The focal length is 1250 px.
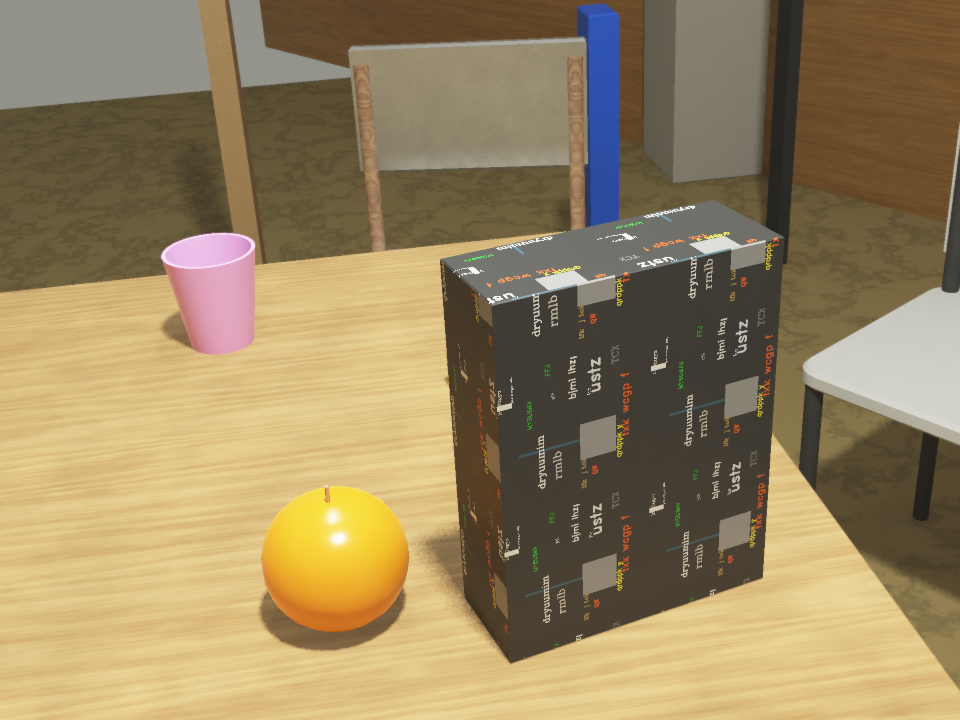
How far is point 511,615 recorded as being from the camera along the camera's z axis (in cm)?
66.1

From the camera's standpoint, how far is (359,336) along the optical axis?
1.047 m

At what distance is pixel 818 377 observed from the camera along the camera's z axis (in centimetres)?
186.0

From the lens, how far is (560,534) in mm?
652

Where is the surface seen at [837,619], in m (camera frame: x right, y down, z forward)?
(0.199, 0.144, 0.694)

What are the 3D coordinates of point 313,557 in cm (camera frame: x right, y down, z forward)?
(-8.9, 10.5, 66.5)

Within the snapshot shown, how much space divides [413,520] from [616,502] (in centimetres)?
18.6

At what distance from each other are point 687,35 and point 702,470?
10.847 ft

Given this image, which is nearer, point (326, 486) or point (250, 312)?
point (326, 486)

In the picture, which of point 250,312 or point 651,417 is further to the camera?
point 250,312

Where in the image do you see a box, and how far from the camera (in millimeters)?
(611,419), 634 millimeters

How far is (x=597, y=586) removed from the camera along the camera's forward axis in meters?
0.678

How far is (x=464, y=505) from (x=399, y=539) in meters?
0.041

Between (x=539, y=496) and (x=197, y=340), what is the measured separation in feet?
1.576

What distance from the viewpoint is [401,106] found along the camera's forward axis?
224.7 centimetres

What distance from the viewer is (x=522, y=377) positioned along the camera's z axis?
1.971ft

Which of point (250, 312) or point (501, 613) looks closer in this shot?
point (501, 613)

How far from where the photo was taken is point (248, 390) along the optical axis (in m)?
0.972
